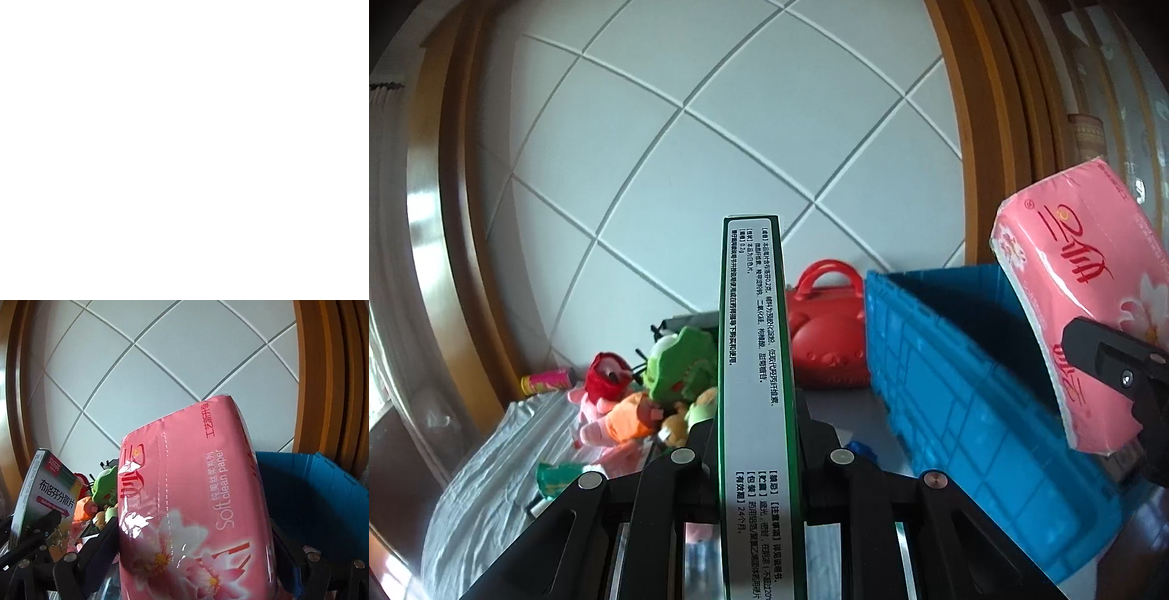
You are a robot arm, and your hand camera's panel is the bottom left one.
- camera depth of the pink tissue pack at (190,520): 7.6 centimeters
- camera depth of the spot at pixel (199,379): 75.3 centimeters
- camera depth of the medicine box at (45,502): 14.5 centimeters
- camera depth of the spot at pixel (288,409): 74.4 centimeters
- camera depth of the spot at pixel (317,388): 59.3 centimeters
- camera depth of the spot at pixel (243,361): 70.7 centimeters
